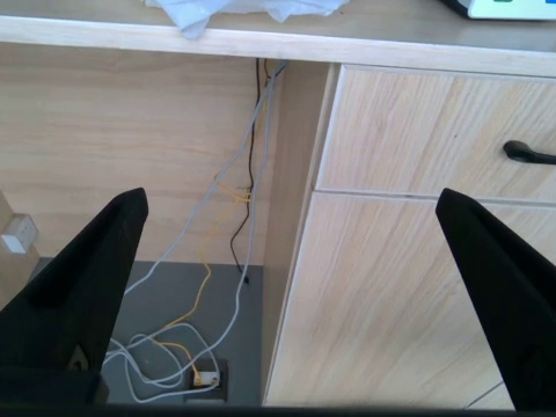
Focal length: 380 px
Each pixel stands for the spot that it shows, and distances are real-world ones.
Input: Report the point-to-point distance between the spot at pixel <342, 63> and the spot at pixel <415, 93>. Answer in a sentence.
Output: The spot at pixel <342, 63> and the spot at pixel <415, 93> are 6.2 cm apart.
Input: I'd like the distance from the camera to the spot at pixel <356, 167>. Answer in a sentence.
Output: In this image, the depth of the spot at pixel <356, 167> is roughly 33.4 cm.
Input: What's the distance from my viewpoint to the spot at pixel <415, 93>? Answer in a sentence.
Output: From the viewpoint of this photo, the spot at pixel <415, 93> is 28.4 cm away.
